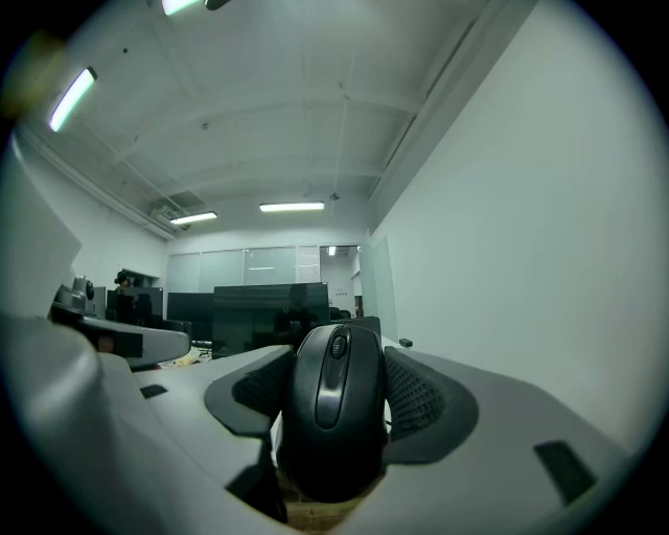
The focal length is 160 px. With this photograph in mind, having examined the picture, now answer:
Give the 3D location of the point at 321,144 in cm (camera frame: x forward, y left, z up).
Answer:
(263.1, 28.3, 241.8)

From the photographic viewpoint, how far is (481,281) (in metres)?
1.058

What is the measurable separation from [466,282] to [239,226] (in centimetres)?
482.8

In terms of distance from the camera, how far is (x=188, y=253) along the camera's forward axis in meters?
3.587

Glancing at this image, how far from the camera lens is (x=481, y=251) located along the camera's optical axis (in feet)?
3.451

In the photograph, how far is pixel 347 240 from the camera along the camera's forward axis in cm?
404.5

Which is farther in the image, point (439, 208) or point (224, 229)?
point (224, 229)

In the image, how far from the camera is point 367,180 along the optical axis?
3819 millimetres

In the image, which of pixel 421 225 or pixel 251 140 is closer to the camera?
pixel 421 225

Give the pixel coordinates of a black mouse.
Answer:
[336,409]

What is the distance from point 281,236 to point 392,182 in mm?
2948

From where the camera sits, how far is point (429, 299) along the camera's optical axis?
1.751m

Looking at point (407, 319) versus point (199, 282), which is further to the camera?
point (199, 282)

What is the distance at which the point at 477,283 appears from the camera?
1.101 metres

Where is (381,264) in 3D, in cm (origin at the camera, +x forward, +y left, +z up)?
(289.1, -84.4, 5.9)

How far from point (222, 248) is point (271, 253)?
1.446m

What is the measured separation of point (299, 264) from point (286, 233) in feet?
2.998

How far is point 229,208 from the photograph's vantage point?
3909 mm
